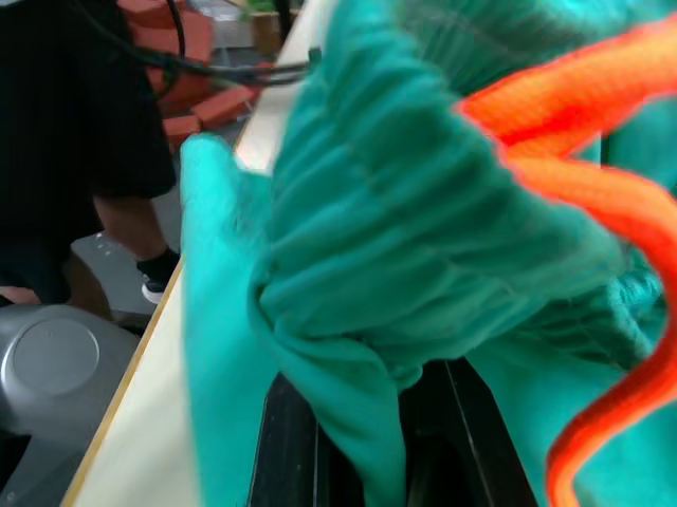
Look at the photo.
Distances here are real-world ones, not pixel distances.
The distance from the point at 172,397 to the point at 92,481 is 3.4 cm.
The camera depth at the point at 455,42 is 6.1 cm.
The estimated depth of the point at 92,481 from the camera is 13.4 cm.
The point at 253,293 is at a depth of 6.6 cm.
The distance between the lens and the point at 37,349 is 29.8 cm.
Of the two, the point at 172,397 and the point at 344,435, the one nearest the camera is the point at 344,435.
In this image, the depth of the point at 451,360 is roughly 6.7 cm.
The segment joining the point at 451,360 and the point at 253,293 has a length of 3.4 cm.
